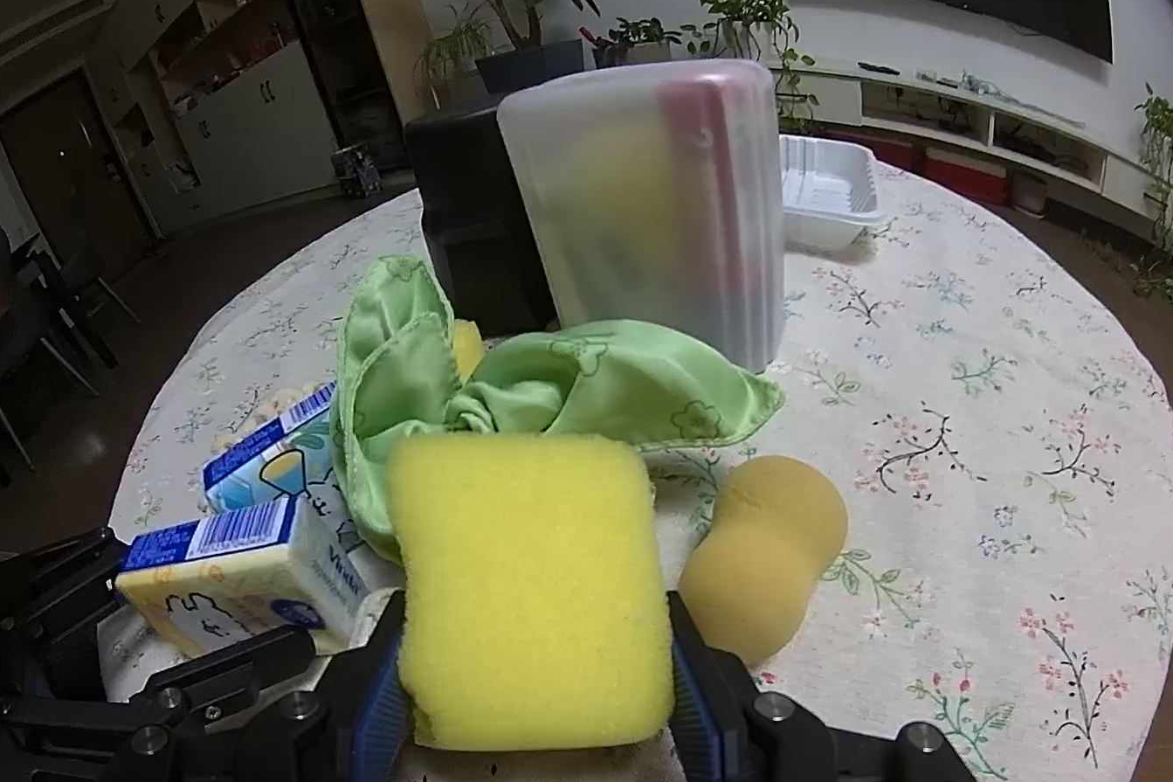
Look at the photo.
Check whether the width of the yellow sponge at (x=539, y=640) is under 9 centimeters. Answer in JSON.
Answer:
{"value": true}
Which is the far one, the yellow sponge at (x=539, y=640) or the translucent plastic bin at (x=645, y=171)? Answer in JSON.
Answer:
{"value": "translucent plastic bin"}
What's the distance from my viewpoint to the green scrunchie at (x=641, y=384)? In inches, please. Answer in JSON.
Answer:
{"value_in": 5.0}
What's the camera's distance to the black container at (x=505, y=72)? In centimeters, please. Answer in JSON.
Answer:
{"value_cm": 161.4}
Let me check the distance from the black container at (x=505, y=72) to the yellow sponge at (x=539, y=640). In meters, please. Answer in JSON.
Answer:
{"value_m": 2.156}
